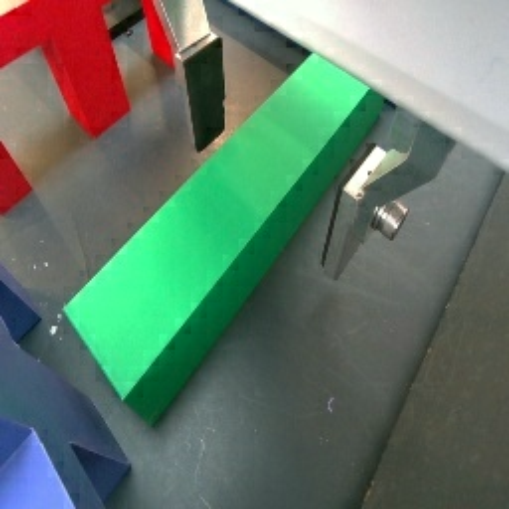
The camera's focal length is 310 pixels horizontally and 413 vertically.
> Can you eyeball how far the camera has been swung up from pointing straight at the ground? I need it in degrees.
32
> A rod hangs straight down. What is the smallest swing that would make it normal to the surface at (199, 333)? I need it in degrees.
90
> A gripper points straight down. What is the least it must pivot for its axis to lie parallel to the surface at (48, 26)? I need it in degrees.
2
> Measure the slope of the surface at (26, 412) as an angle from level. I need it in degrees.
89
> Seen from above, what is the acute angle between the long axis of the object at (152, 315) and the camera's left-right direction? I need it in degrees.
48
